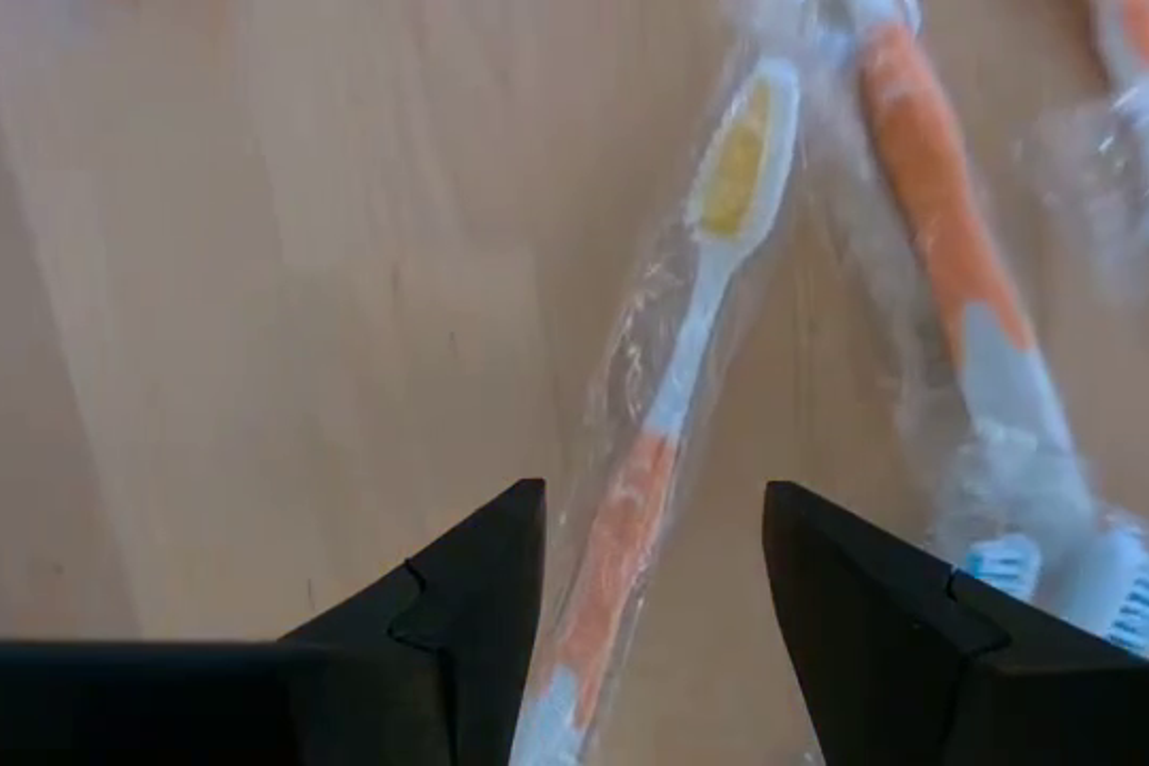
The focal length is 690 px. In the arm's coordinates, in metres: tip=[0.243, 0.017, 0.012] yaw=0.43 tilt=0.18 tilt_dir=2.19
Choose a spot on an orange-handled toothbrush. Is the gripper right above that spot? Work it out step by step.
Orange-handled toothbrush: at (645, 445)
Spot straight below the gripper: (646, 469)
Error right in the image ≈ 0.000 m
Error up in the image ≈ 0.004 m
Image right, in the arm's axes = (cos(yaw), sin(yaw)) = (cos(0.43), sin(0.43)) = (0.909, 0.417)
Image up, in the arm's axes = (-sin(yaw), cos(yaw)) = (-0.417, 0.909)
Move = error right × image right + error up × image up = 0.000 × (0.909, 0.417) + 0.004 × (-0.417, 0.909) = (-0.002, 0.004) m
Target = tip + move = (0.243, 0.017) + (-0.002, 0.004) = (0.241, 0.021) m
Distance to move = √((-0.002)² + 0.004²) = 0.004 m
Lined up (within 0.02 m)? 0.004 < 0.02, so yes
